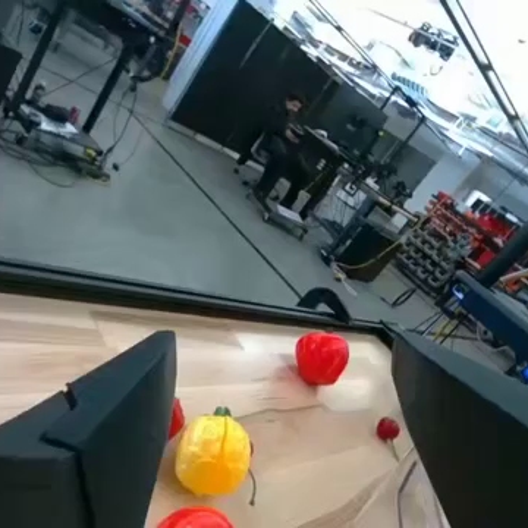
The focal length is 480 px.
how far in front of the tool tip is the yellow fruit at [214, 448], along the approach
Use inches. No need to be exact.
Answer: 5
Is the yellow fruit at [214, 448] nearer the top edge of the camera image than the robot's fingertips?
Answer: no
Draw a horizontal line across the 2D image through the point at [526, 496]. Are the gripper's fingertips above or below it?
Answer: above
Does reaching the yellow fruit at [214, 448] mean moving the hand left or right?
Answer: left
